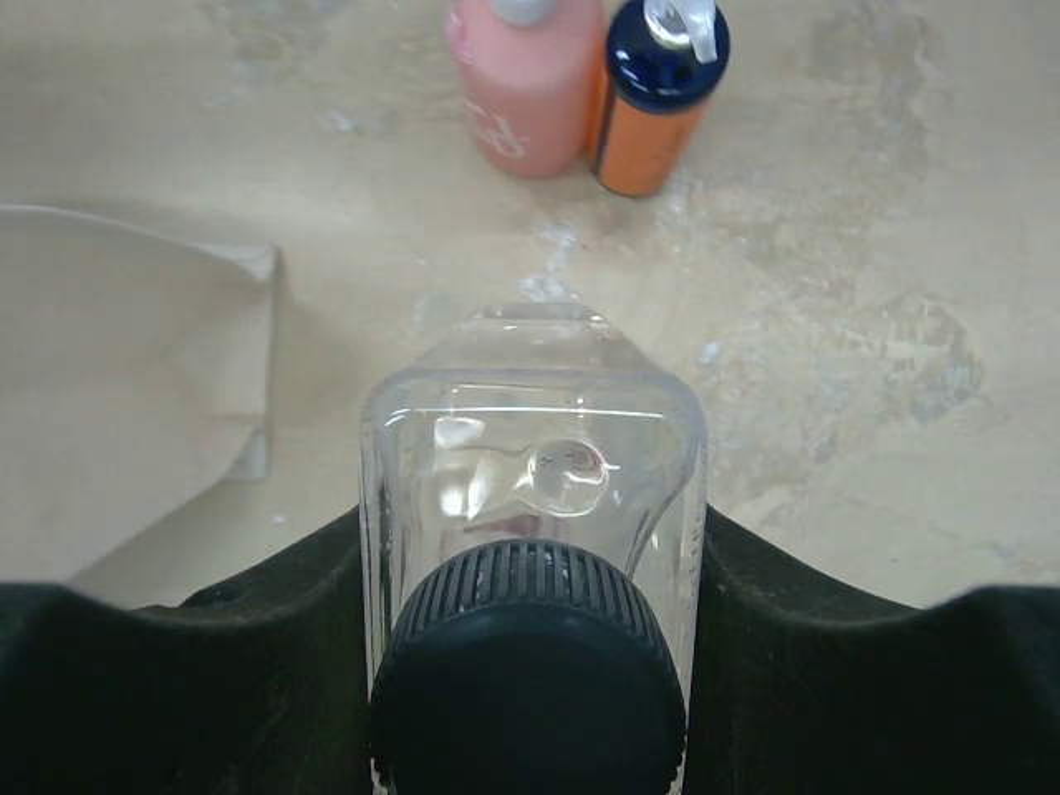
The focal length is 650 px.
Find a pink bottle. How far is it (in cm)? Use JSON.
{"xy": [524, 53], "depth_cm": 29.3}
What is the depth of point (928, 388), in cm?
41.8
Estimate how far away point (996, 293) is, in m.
0.42
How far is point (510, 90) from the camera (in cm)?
30.4
